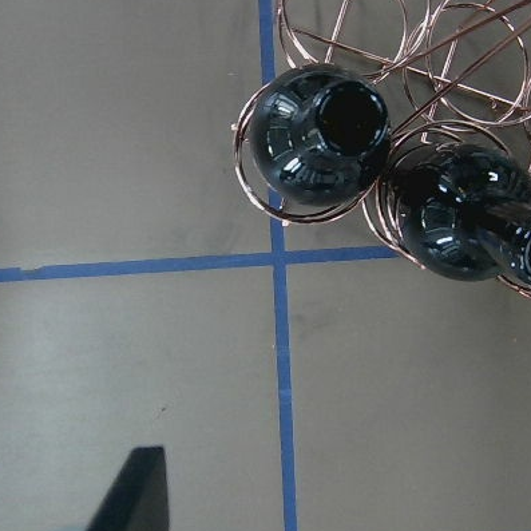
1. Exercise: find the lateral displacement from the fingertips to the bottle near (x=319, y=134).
left by 0.3 inches
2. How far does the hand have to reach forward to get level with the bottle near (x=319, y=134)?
roughly 2.5 inches
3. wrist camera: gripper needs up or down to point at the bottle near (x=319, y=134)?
up
